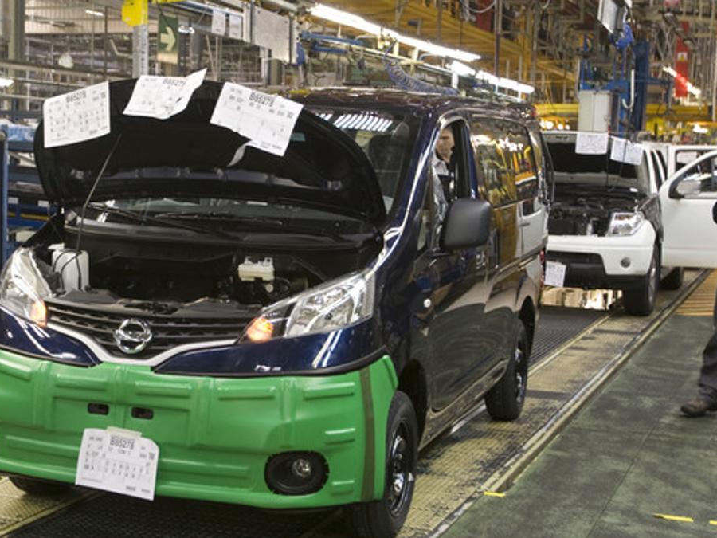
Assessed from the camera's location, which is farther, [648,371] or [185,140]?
[648,371]

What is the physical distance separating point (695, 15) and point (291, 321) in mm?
22177

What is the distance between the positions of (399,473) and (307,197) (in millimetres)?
1168

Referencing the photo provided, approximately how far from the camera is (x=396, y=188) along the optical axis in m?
4.50

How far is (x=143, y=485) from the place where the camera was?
12.3ft

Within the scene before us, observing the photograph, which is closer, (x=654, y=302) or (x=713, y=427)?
(x=713, y=427)

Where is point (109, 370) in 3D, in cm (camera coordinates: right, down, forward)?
(-87, 35, 379)

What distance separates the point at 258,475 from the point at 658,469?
8.68ft

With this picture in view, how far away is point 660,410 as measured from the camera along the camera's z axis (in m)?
6.92

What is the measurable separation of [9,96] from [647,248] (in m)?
6.51

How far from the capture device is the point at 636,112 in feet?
60.5

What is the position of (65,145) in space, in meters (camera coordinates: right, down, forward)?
(-1.19, -0.50, 4.44)

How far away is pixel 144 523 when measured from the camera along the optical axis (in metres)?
4.39

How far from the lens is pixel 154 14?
14.7 m

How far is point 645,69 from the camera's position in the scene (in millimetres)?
18386

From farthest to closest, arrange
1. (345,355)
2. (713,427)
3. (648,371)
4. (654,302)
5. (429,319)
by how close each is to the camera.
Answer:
(654,302), (648,371), (713,427), (429,319), (345,355)

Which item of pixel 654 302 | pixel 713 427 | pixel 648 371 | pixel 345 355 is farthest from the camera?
pixel 654 302

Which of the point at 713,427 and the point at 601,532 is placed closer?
the point at 601,532

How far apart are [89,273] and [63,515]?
1.01 meters

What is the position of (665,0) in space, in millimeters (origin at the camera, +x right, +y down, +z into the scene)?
(5309, -4642, 18595)

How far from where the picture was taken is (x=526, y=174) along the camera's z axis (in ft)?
21.1

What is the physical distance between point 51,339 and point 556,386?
4.28 meters

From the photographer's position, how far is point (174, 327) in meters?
3.89
